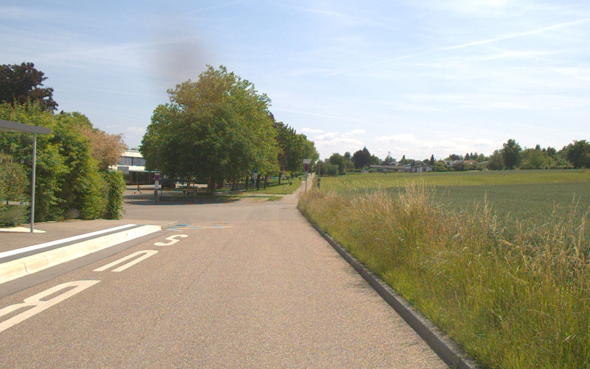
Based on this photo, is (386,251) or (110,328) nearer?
(110,328)

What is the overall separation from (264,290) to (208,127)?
191 feet

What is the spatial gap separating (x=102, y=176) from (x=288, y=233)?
9062mm

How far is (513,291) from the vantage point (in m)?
5.44

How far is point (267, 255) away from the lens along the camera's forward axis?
13.8 m

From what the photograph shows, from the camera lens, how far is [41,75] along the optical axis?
199ft

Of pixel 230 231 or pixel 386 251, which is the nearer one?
pixel 386 251

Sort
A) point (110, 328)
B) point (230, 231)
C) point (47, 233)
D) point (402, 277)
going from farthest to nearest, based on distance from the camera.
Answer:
point (230, 231)
point (47, 233)
point (402, 277)
point (110, 328)

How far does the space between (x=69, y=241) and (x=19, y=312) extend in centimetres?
721

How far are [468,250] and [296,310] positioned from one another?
88.8 inches

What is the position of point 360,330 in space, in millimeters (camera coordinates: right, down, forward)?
(722, 1535, 6535)

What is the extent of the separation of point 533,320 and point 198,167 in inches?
2460

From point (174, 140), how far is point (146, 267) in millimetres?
57443

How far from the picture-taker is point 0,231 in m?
15.4

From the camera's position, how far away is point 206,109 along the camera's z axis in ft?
256

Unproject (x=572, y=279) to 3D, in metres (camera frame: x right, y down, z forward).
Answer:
(2.21, 0.72, 4.71)

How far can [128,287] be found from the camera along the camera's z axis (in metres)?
8.96

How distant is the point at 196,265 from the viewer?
11870mm

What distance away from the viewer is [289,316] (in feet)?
23.4

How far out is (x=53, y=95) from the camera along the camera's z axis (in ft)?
201

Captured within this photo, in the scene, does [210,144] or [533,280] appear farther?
[210,144]

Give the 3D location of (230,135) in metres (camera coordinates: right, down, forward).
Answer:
(-7.14, -5.20, 65.89)

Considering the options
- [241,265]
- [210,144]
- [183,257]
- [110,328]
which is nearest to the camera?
[110,328]
